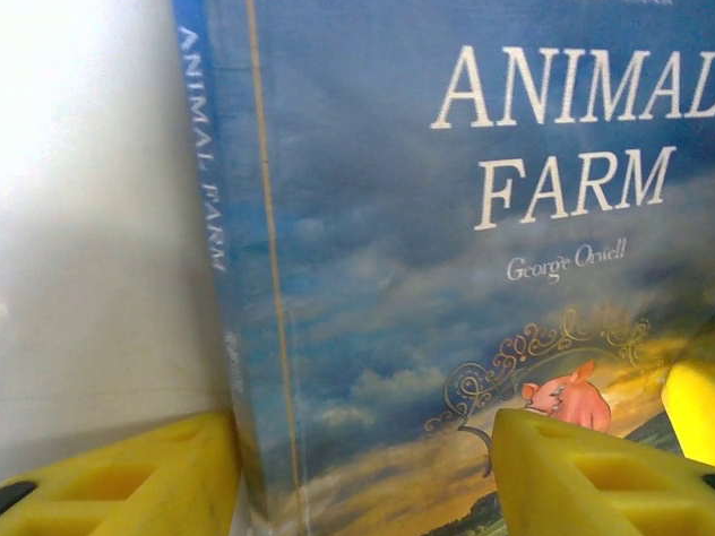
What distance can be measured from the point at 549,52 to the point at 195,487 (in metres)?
0.094

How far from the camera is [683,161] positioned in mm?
101

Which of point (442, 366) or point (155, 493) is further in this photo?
point (442, 366)

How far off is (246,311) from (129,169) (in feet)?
0.095

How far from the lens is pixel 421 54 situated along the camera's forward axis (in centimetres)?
6.6

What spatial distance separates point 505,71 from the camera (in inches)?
2.92

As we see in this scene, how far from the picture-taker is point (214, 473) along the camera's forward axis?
79mm

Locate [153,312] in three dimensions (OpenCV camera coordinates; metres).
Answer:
(-0.036, 0.008, 0.078)

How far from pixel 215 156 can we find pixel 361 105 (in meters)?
0.022

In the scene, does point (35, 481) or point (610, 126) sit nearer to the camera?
point (35, 481)

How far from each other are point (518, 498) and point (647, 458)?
0.076ft

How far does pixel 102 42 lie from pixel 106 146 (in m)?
0.015

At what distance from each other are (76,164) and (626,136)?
0.102 meters

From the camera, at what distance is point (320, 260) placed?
73mm

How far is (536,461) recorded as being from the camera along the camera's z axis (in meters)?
0.071

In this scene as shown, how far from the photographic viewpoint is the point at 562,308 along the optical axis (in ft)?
0.334

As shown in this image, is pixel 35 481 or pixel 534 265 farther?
pixel 534 265

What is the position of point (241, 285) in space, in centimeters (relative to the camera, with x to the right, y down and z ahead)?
(-1.8, 0.3, 6.9)

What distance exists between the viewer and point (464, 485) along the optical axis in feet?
0.357

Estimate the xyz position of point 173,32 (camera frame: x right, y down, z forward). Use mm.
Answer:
(-28, -36, 66)

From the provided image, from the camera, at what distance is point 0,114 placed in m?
0.062
